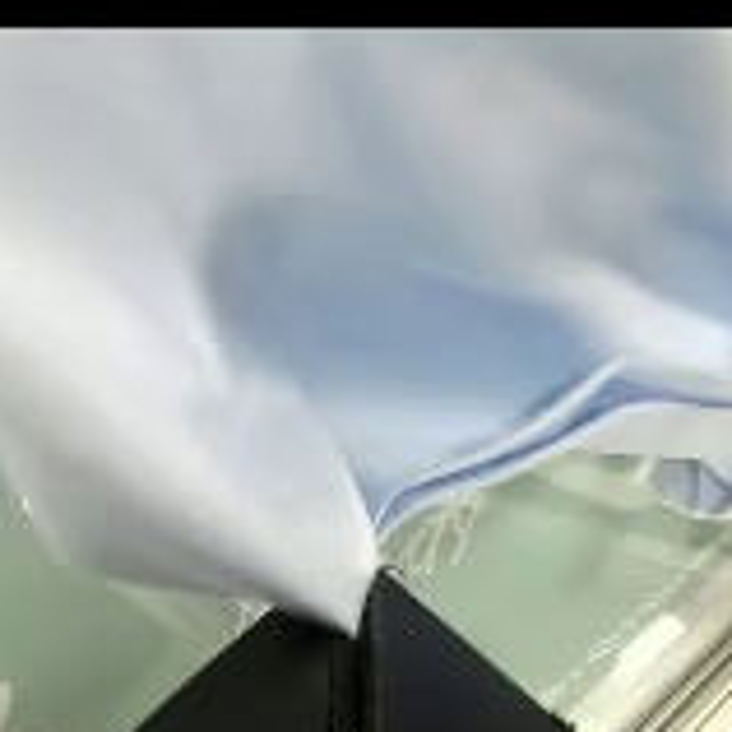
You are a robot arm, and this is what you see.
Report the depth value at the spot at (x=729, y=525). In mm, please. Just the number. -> 445
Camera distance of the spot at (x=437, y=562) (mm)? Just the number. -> 291
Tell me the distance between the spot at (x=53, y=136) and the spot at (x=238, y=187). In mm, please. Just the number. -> 38
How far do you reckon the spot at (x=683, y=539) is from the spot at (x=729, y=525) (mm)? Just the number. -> 41
